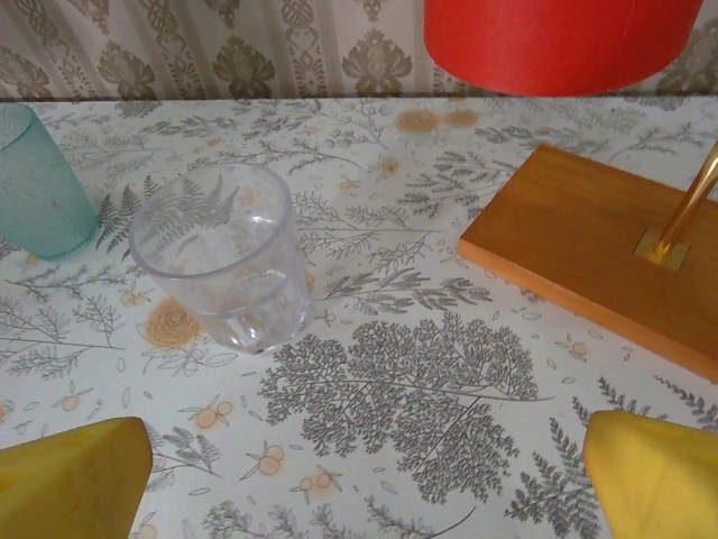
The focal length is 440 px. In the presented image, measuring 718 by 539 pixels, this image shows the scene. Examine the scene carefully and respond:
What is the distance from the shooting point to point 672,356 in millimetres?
237

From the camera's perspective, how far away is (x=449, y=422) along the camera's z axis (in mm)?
233

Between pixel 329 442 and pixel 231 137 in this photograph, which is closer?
pixel 329 442

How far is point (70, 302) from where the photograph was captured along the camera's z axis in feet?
1.031

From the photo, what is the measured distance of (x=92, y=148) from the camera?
0.438m

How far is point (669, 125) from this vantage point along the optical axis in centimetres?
36.5

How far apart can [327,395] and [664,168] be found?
0.305 m

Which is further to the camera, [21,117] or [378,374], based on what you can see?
[21,117]

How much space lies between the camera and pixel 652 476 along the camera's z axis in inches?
2.89

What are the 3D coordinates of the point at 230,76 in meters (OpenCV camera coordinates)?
(-0.141, -0.205, 0.464)

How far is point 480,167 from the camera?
356mm

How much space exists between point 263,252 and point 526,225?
17.8 centimetres

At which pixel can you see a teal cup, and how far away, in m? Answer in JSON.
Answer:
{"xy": [39, 185], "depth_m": 0.295}

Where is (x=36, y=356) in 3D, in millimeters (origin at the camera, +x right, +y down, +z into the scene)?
(-217, 58, 288)

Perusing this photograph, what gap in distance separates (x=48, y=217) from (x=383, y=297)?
0.245 metres

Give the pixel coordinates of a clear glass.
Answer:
(224, 258)

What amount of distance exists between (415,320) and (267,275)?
0.103 meters

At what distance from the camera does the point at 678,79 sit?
39.4cm

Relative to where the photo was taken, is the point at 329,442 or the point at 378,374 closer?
the point at 329,442
